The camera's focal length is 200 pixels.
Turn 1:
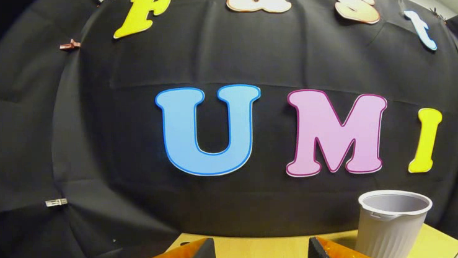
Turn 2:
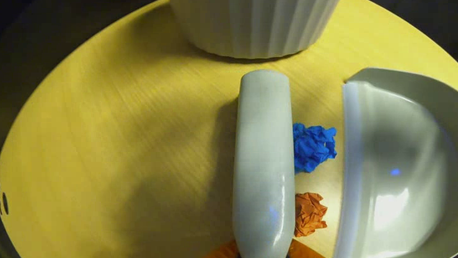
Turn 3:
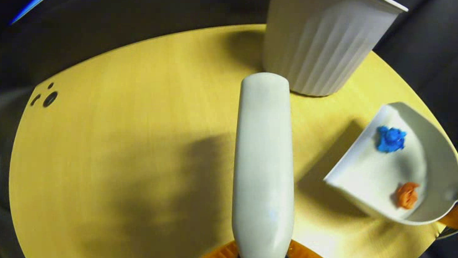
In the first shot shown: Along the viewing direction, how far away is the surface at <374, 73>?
Approximately 29.6cm
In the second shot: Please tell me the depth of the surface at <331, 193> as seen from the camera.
Approximately 13.5cm
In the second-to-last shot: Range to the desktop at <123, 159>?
Approximately 16.2cm
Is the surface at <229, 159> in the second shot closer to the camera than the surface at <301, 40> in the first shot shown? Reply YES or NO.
YES
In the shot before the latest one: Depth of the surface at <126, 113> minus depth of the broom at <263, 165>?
Approximately 7.6cm
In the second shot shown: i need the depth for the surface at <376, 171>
Approximately 13.5cm
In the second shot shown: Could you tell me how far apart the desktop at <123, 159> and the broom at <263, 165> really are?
Approximately 13.0cm
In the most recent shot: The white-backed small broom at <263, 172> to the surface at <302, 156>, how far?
Approximately 15.2cm
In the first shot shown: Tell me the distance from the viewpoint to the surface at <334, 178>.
Approximately 31.3cm
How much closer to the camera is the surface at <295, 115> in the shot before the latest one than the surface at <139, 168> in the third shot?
6.7cm
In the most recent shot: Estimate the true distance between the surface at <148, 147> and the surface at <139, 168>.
Approximately 3.4cm
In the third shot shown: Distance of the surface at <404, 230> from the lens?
Approximately 16.1cm
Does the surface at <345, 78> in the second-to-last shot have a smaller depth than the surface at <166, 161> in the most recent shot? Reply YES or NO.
YES
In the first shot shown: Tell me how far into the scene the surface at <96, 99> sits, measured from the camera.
Approximately 35.5cm
